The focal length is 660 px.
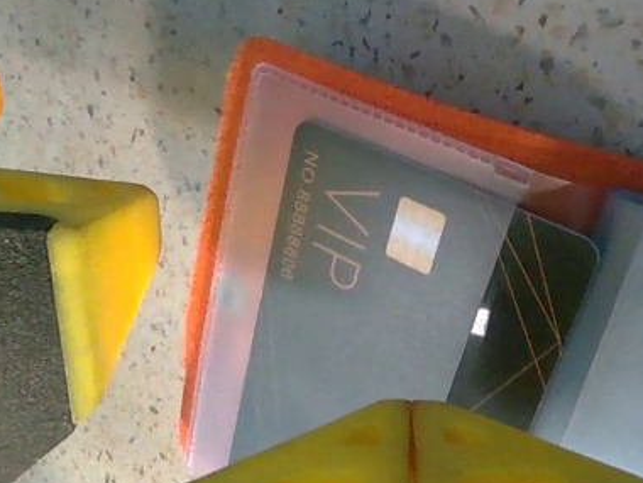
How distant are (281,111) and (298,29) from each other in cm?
2.6

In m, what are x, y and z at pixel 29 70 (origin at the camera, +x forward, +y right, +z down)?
(0.234, -0.099, -0.059)

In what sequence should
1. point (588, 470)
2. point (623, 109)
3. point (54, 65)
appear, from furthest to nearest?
point (54, 65)
point (623, 109)
point (588, 470)

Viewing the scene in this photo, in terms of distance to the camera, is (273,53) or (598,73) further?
(273,53)

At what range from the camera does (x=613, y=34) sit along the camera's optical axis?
9.5 cm

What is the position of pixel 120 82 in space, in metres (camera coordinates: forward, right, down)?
(0.195, -0.057, -0.046)

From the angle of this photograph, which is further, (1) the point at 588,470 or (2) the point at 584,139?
(2) the point at 584,139

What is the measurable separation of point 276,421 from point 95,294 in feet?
0.181

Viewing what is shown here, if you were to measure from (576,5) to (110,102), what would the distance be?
5.67 inches

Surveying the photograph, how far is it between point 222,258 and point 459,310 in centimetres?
5.6

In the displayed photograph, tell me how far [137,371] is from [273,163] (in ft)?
0.364

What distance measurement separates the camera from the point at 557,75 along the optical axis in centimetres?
10.3

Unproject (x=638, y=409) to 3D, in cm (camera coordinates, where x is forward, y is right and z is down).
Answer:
(9.7, 4.8, 2.5)

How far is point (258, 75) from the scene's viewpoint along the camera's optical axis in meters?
0.129

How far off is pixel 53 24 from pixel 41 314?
15.0cm

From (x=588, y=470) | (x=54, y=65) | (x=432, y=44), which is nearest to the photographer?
(x=588, y=470)

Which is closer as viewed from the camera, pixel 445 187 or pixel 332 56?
pixel 445 187

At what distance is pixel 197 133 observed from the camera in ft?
0.569

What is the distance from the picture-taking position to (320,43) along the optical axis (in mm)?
138

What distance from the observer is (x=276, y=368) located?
0.142 m

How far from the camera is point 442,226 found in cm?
11.0

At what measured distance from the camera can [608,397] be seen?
0.327ft

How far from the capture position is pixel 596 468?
0.069m
